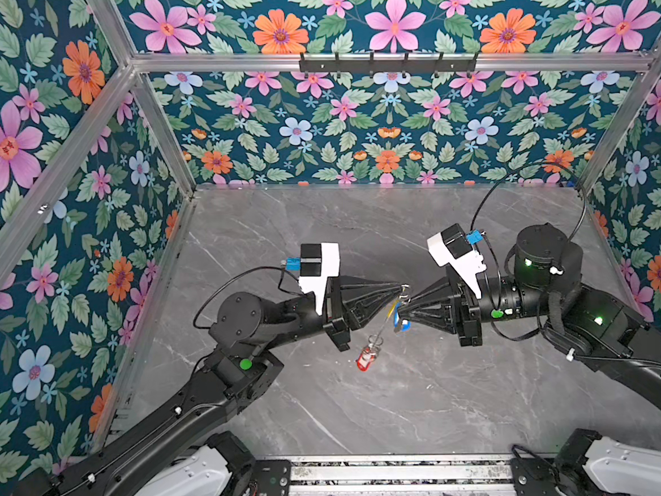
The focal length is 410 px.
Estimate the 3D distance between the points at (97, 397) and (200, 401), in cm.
54.4
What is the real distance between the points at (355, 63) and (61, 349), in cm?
82.5
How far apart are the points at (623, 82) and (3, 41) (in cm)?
124.9
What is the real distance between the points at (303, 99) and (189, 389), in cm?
75.3
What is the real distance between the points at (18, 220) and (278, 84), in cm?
59.7
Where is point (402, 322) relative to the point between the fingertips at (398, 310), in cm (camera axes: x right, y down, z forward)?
0.6, 1.9, 1.1
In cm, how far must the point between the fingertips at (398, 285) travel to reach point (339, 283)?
7.8
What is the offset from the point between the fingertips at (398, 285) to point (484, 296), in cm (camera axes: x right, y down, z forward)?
10.7, 1.1, -2.1
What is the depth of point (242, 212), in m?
1.183
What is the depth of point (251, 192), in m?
1.226
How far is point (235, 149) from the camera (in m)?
1.163
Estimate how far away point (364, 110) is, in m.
1.077
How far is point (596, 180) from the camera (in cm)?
121.7
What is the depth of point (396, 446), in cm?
80.1
